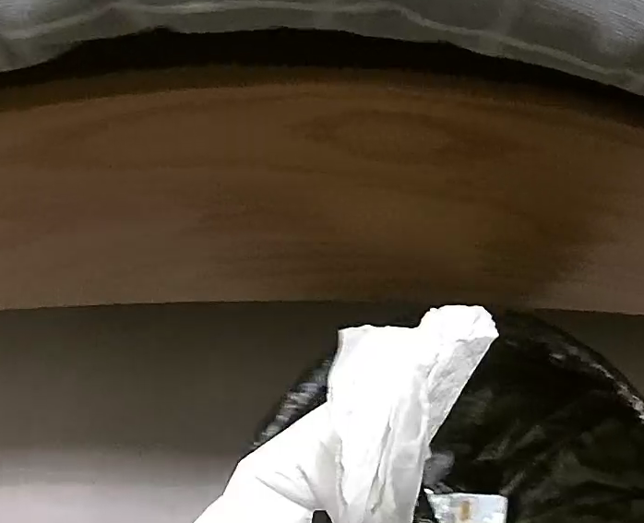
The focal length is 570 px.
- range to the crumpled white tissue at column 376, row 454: 4 in
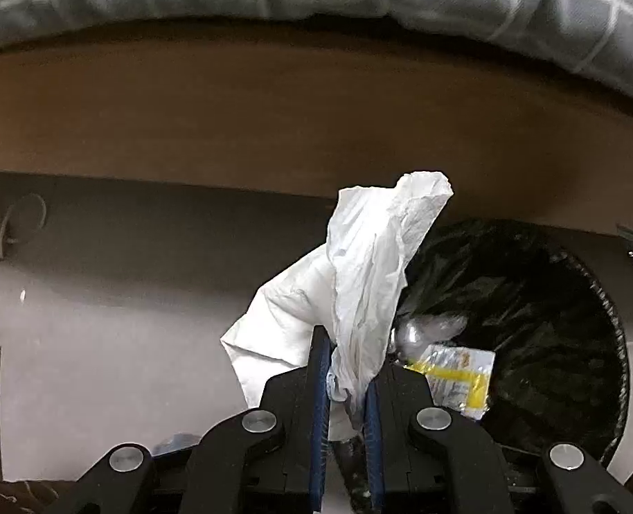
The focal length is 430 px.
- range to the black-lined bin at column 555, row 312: 15 in
